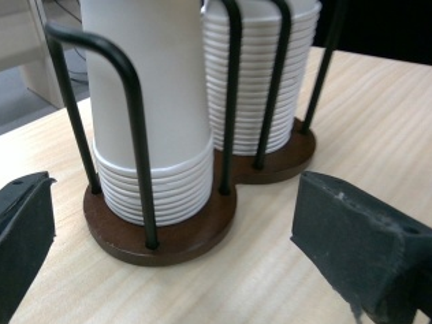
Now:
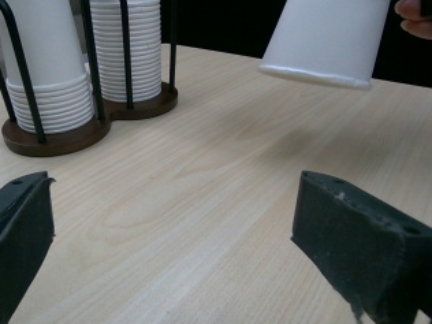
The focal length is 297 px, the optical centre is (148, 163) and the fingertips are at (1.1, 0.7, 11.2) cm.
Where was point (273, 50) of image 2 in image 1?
out of view
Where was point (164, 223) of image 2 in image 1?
out of view
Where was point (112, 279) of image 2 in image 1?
out of view
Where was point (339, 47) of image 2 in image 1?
out of view
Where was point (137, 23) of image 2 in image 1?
[294, 48]
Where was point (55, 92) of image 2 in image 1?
[175, 175]
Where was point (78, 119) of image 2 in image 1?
[198, 203]
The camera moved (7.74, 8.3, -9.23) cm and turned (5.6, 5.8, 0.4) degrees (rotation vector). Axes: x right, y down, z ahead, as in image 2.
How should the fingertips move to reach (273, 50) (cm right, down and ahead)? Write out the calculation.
Match in image 1: out of view, so can't triangulate
Depth ~ 21.3 cm
Right of the camera = (x - centre x) * depth / focal length = (273 - 148) * 21.3 / 297 = 9.0 cm
Down from the camera = (y - centre y) * depth / focal length = (50 - 163) * 21.3 / 297 = -8.1 cm
Offset = (right, down, depth) - fingertips = (9.0, -8.1, 21.3) - (1.1, 0.7, 11.2) = (7.9, -8.8, 10.1) cm
Between the fingers? no
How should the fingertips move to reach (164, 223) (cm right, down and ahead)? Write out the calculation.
Match in image 1: out of view, so can't triangulate
Depth ~ 18.8 cm
Right of the camera = (x - centre x) * depth / focal length = (164 - 148) * 18.8 / 297 = 1.0 cm
Down from the camera = (y - centre y) * depth / focal length = (223 - 163) * 18.8 / 297 = 3.8 cm
Offset = (right, down, depth) - fingertips = (1.0, 3.8, 18.8) - (1.1, 0.7, 11.2) = (-0.1, 3.1, 7.6) cm
Between the fingers? no
